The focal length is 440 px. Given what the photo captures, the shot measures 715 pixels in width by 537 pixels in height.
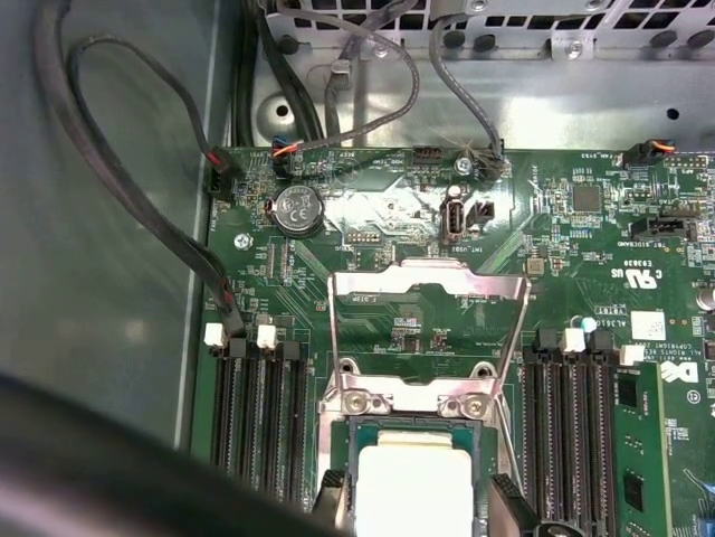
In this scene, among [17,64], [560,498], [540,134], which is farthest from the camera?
[540,134]

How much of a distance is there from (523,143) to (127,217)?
0.172 meters

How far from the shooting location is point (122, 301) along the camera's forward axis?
0.135 metres

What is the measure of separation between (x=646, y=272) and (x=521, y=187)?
6.2 centimetres

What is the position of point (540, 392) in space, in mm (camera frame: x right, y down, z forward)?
(72, 47, 173)

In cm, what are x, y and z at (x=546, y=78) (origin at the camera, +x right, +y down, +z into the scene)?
(9.2, -9.5, 21.3)

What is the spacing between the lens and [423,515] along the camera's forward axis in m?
0.164

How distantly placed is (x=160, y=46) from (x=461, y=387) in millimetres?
168

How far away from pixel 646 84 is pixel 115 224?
0.779 ft

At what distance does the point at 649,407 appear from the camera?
148 millimetres

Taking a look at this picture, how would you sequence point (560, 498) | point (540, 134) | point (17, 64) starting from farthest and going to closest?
point (540, 134) > point (560, 498) > point (17, 64)

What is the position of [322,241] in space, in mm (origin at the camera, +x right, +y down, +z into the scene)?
(-15, -14, 191)

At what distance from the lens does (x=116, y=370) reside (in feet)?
0.436

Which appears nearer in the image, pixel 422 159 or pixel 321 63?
pixel 422 159

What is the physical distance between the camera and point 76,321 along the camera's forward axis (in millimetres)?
114

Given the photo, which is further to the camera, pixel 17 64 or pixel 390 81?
pixel 390 81

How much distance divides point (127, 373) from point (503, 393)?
0.137 metres

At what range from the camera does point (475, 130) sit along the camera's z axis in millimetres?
210

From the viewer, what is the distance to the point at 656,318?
7.03 inches

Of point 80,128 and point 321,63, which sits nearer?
point 80,128

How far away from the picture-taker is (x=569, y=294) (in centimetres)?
18.2

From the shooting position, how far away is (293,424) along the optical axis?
0.177 metres

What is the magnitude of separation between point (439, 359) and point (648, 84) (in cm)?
16.7
